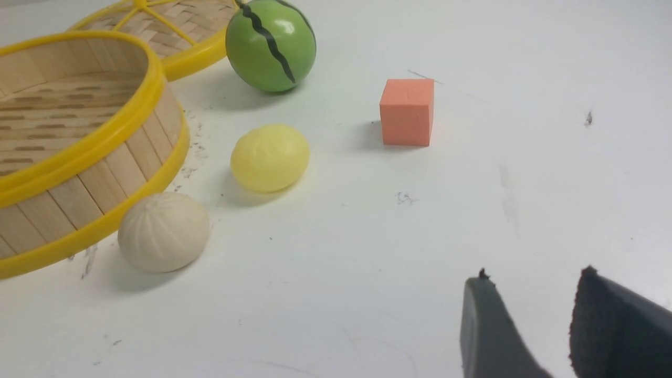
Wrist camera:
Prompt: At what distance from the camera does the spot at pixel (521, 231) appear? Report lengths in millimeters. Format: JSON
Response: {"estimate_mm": 269}

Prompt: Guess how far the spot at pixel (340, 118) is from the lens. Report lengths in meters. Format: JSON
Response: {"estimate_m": 0.380}

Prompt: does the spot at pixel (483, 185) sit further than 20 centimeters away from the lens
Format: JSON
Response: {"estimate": true}

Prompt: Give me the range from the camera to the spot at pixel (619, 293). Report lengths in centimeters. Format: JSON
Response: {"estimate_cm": 9.7}

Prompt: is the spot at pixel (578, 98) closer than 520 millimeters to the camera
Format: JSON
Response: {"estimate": true}

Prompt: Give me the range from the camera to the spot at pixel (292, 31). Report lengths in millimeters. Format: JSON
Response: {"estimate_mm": 372}

